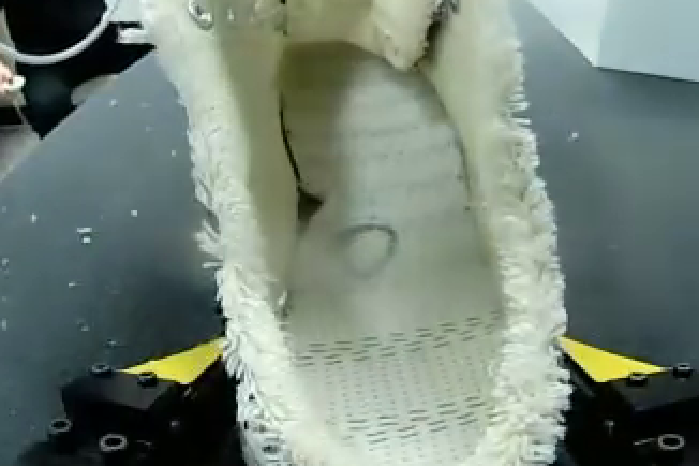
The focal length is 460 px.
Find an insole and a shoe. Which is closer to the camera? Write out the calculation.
Insole: at (397, 321), depth ≈ 11.7 cm
Shoe: at (378, 237), depth ≈ 13.7 cm
Compare the depths: 11.7 < 13.7
Closer to the camera: insole
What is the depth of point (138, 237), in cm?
16.0
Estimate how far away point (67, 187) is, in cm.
18.5
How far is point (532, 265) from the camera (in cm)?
9.0
